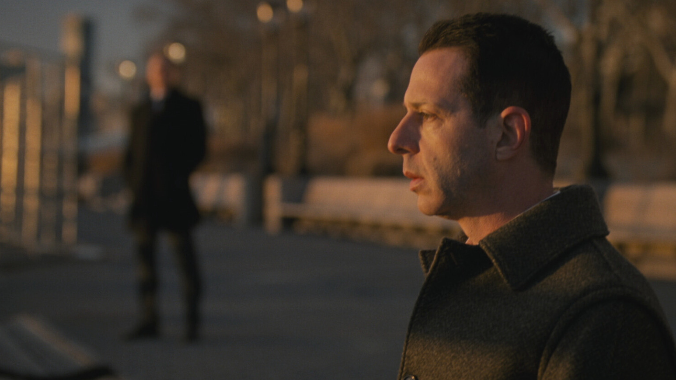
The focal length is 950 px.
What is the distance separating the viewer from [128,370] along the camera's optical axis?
18.8 ft

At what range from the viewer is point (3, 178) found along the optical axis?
13251mm

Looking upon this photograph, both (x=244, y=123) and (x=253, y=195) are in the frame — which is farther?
(x=244, y=123)

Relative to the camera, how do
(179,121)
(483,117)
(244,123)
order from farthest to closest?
(244,123), (179,121), (483,117)

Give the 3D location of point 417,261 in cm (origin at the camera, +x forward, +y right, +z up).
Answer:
(1217, 102, -91)

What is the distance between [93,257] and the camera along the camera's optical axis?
12.6 m

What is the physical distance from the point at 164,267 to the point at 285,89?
38399 mm

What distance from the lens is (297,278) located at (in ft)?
34.7

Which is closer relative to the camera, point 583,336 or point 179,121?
point 583,336

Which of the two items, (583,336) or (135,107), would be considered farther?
(135,107)

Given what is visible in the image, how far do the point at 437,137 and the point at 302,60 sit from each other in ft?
67.4

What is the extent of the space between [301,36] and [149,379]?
15966 mm

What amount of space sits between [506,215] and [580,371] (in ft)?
1.17

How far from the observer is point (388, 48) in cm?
4271

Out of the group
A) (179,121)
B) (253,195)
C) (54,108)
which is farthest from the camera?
(253,195)

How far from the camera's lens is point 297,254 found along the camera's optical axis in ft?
44.7

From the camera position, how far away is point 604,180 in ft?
40.9

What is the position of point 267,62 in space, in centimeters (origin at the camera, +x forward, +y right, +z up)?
(4414, -326, 591)

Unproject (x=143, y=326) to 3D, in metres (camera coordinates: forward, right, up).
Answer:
(6.75, -1.37, -0.96)

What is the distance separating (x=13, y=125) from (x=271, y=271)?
13.2ft

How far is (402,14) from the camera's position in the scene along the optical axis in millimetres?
38593

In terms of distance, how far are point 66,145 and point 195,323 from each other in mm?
6802

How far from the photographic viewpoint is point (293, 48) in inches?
1656
